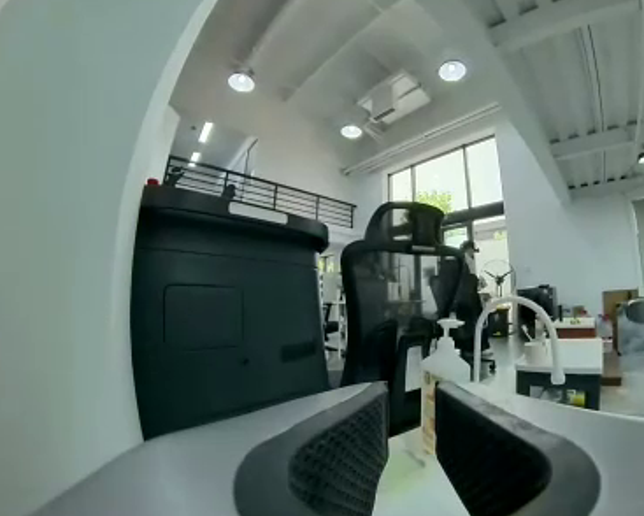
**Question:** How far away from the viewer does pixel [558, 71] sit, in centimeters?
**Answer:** about 132.0 centimeters

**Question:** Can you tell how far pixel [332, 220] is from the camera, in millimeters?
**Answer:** about 7204 millimeters

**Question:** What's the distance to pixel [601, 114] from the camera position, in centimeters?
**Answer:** about 151.5 centimeters

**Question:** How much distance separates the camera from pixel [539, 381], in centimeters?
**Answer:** about 88.6 centimeters

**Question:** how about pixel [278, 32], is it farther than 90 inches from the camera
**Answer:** yes

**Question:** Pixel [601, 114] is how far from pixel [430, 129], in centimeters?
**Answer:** about 423.1 centimeters

